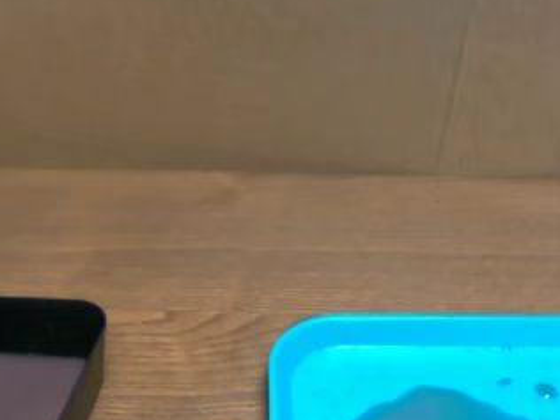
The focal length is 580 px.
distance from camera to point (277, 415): 29.2 cm
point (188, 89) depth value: 59.0 cm
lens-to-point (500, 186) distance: 60.0 cm
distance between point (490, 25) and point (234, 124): 26.0 cm
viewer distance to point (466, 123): 59.6 cm
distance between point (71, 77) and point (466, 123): 40.4 cm
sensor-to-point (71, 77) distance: 58.9 cm
